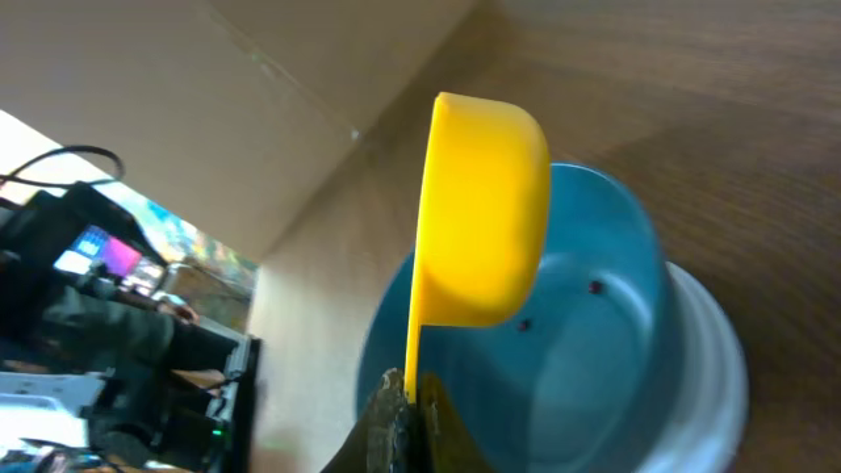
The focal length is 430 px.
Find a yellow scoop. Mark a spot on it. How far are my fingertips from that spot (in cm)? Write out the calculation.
Where the fingertips would meet: at (416, 392), depth ≈ 9.5 cm
Yellow scoop: at (482, 212), depth ≈ 9.9 cm
Forward = object depth − fingertip depth = 9.9 − 9.5 = 0.4 cm
Right of the fingertips ≈ 1.5 cm
Down from the fingertips ≈ -4.0 cm
Straight-line distance = √(forward² + right² + down²) = √(0.4² + 1.5² + (-4.0)²) = 4.3 cm
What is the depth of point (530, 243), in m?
0.10
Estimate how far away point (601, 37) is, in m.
0.45
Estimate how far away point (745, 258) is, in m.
0.22
